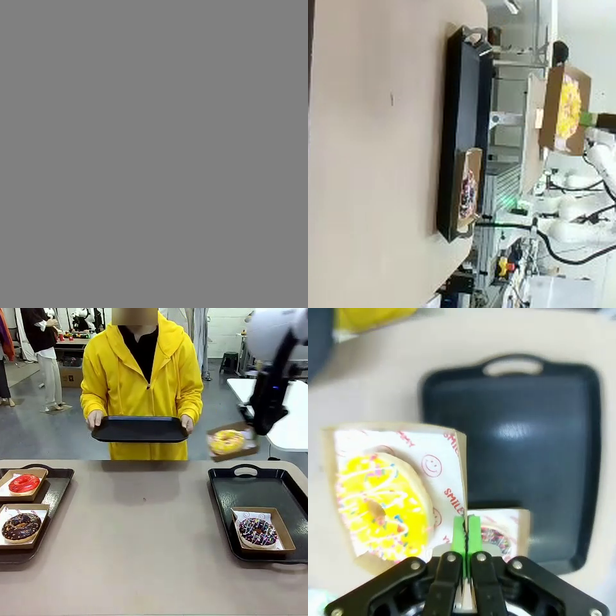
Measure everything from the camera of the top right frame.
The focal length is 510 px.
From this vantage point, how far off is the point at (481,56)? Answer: 1097 millimeters
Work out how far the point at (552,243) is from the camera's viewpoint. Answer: 2912 millimeters
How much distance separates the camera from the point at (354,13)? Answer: 513 millimeters
